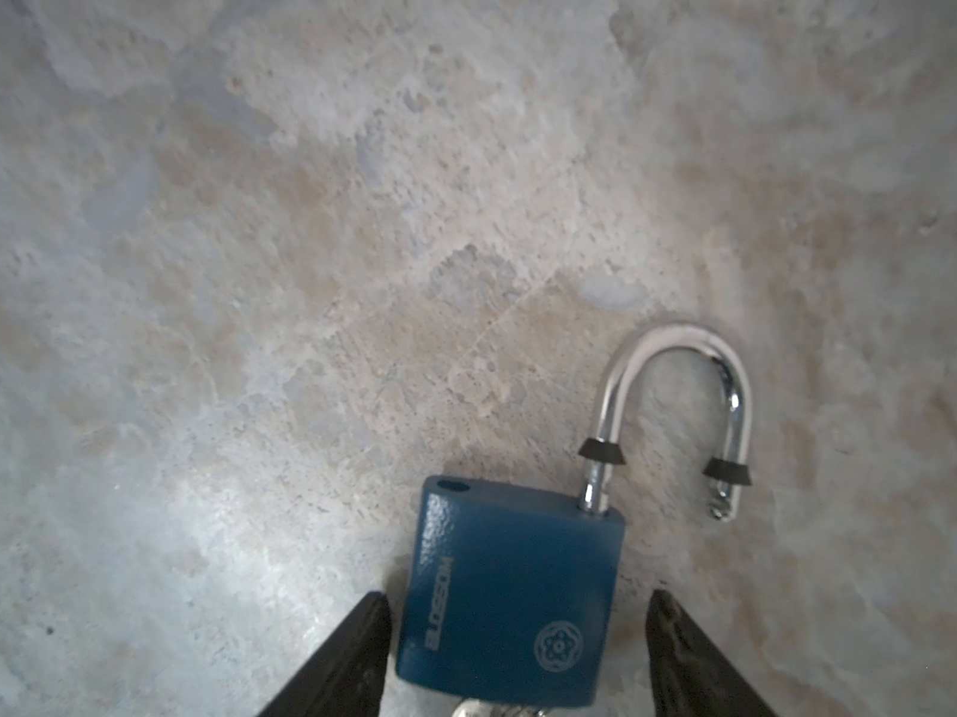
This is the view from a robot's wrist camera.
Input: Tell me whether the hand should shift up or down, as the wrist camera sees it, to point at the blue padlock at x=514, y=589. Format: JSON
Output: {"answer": "up"}
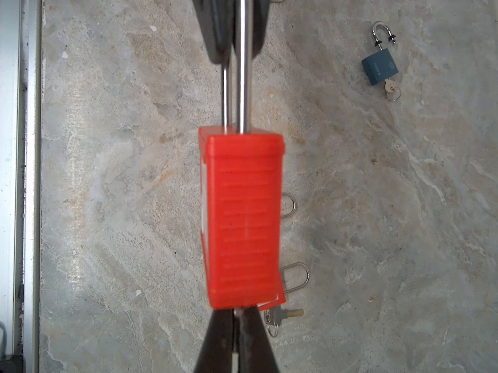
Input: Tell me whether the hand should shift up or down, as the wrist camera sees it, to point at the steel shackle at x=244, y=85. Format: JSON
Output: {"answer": "up"}
